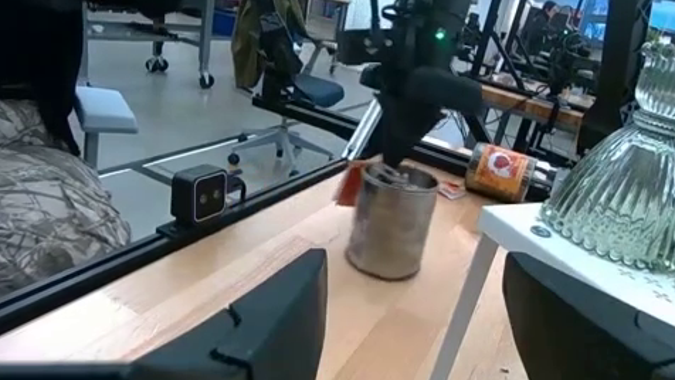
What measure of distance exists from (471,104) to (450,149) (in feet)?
1.471

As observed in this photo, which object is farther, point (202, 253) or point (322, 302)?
point (202, 253)

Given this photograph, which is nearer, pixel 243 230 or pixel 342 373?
pixel 342 373

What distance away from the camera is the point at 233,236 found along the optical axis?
18.18 inches

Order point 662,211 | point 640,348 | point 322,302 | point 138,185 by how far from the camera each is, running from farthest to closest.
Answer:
1. point 138,185
2. point 662,211
3. point 322,302
4. point 640,348

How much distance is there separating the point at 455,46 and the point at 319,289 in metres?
0.365

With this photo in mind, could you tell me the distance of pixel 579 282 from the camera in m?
0.082

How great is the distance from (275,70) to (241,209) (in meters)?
0.468

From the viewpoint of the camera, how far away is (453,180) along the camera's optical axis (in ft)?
2.402

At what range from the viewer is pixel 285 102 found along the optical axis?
92.3 cm

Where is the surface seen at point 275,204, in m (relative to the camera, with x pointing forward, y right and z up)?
(0.541, -0.070, -0.017)

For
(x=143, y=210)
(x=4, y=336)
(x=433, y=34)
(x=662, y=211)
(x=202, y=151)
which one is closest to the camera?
(x=662, y=211)

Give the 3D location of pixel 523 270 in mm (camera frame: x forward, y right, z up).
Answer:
(91, 38, -16)

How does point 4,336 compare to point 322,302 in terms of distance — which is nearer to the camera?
point 322,302

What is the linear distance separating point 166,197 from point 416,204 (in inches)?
84.12

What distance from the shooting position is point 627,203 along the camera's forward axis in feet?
0.619

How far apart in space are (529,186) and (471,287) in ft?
1.548

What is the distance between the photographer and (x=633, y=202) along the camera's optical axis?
18.8cm

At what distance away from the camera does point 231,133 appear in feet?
10.829

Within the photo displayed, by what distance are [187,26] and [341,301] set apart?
4316 mm

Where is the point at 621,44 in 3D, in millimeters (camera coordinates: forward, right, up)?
(569, 372, 191)

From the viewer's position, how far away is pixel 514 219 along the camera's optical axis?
0.707 feet

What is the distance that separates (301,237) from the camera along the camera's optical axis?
481 mm
